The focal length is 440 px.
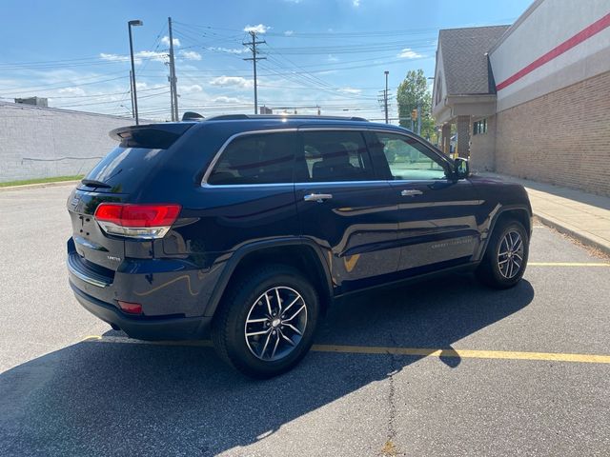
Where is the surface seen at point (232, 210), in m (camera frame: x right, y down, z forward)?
(-0.49, -0.12, 2.93)

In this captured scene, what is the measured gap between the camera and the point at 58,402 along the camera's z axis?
9.82 ft

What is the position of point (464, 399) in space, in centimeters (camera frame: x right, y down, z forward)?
(106, 113, 290)

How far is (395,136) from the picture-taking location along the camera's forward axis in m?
4.11

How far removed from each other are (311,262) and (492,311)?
7.01 ft

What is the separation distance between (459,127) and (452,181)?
79.5 feet

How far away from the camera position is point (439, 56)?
2992cm

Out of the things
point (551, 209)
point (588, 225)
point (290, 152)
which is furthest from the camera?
point (551, 209)

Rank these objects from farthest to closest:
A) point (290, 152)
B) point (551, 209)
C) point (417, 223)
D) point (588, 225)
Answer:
point (551, 209) > point (588, 225) > point (417, 223) > point (290, 152)

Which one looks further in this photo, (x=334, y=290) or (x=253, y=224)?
(x=334, y=290)

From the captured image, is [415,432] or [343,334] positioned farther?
[343,334]

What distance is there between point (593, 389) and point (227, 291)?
258 centimetres

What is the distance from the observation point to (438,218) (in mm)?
4133

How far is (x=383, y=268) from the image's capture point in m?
3.82

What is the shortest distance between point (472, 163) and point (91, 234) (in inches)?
1102

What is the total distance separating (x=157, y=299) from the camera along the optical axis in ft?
9.14

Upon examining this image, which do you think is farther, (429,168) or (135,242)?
(429,168)

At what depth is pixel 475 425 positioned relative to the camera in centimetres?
264

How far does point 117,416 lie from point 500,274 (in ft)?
13.1

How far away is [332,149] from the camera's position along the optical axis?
3.65m

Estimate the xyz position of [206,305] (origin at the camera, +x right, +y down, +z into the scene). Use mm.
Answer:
(-658, 512, 2920)

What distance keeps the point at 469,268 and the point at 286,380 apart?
2.43 meters

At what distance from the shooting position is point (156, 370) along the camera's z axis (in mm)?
3395
